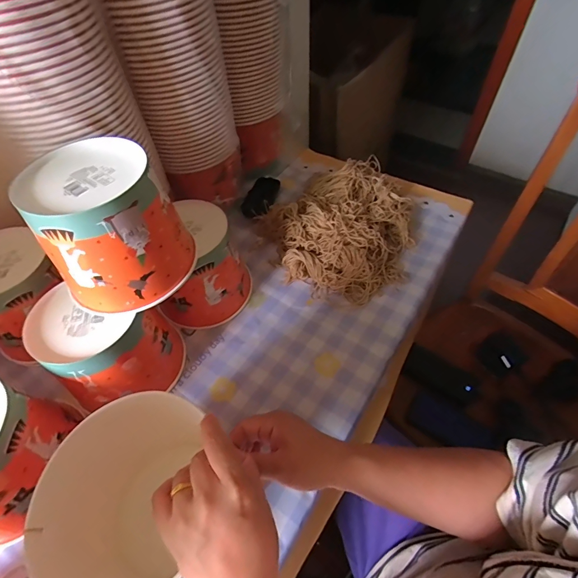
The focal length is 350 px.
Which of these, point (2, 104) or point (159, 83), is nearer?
point (2, 104)

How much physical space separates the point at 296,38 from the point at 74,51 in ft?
2.557

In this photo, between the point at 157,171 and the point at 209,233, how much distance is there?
13.7 centimetres

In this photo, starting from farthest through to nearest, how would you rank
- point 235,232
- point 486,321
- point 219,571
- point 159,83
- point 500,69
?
point 500,69 → point 486,321 → point 235,232 → point 159,83 → point 219,571

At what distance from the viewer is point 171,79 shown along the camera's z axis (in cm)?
46.7

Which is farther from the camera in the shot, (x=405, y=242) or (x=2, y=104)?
(x=405, y=242)

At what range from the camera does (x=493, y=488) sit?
13.10 inches

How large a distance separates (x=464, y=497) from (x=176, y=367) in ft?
1.230

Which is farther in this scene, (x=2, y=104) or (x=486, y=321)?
(x=486, y=321)

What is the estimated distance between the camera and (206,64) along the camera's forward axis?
47.6 cm

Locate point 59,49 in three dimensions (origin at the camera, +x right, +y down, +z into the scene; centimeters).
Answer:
(-22.8, -23.7, 34.3)

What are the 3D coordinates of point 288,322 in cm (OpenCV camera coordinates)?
(0.0, 5.3, 54.8)

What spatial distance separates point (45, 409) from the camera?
1.331ft

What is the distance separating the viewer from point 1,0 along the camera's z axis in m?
0.298

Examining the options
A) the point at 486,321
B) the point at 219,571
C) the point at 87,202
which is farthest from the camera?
the point at 486,321

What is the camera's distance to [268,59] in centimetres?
60.6

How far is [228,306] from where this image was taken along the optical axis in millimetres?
533

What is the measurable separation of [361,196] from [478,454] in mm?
474

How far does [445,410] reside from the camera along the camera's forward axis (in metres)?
0.727

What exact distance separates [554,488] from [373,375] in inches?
8.69

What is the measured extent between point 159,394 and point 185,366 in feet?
0.552

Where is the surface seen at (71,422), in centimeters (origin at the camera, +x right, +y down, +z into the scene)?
(-27.5, 16.8, 43.8)

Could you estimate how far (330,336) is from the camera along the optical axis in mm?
522
